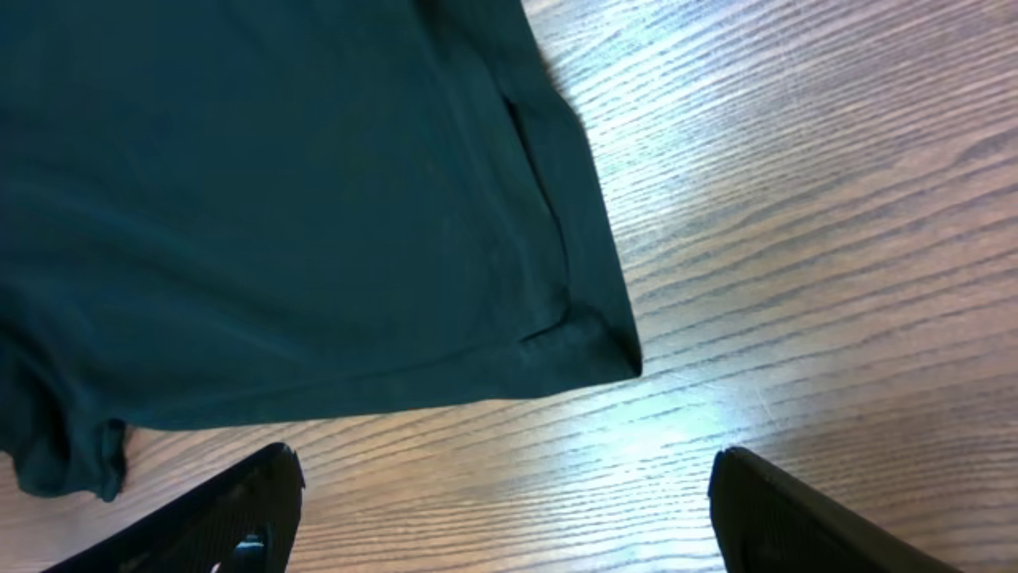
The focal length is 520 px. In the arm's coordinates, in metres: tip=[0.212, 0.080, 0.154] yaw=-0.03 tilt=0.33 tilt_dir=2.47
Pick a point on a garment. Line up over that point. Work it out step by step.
Garment: at (306, 233)
Where the gripper would land: (597, 281)
Gap right in the image ≈ -0.166 m
Gap up in the image ≈ 0.017 m
Image right, in the arm's axes = (cos(yaw), sin(yaw)) = (cos(-0.03), sin(-0.03)) = (1.000, -0.030)
Image up, in the arm's axes = (-sin(yaw), cos(yaw)) = (0.030, 1.000)
Move = gap right · image right + gap up · image up = -0.166 · (1.000, -0.030) + 0.017 · (0.030, 1.000) = (-0.165, 0.022) m
Goal = tip + move = (0.212, 0.080) + (-0.165, 0.022) = (0.047, 0.102) m
Length of the move = √((-0.165)² + 0.022²) = 0.166 m
Lined up before moving (within 0.02 m)? 0.166 ≥ 0.02, so no
